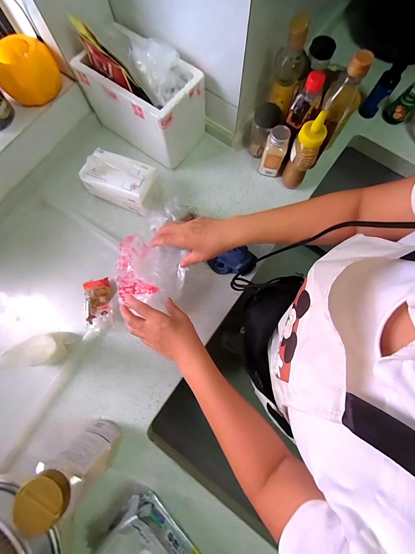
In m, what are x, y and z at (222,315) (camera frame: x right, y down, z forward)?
(0.034, 0.088, 0.562)

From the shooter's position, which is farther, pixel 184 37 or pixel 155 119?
pixel 184 37

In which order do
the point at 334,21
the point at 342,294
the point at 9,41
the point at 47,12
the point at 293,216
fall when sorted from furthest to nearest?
1. the point at 334,21
2. the point at 9,41
3. the point at 47,12
4. the point at 293,216
5. the point at 342,294

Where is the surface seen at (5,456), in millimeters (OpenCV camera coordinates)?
(-395, 350, 478)

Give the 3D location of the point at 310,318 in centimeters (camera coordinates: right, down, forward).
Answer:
(11.2, 4.5, 26.7)

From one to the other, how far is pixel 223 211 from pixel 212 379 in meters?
0.412

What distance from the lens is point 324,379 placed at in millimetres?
213

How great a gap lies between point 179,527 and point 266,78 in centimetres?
98.8

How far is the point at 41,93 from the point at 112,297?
0.464 meters

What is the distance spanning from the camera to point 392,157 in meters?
0.659

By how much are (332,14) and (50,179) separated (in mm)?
939

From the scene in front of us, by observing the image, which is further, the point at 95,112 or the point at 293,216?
the point at 95,112

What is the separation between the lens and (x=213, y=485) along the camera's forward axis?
0.497 meters

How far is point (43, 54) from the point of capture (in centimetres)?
50.7

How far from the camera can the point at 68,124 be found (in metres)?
0.618

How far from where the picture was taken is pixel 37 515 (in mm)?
311

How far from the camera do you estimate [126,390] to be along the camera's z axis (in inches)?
20.69

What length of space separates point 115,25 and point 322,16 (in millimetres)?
625

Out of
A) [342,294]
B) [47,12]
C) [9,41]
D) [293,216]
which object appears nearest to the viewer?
[342,294]

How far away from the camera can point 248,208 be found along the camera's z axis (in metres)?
0.616

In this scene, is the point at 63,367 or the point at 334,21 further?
the point at 334,21

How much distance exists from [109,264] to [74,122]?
0.383 metres

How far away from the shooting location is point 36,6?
17.62 inches
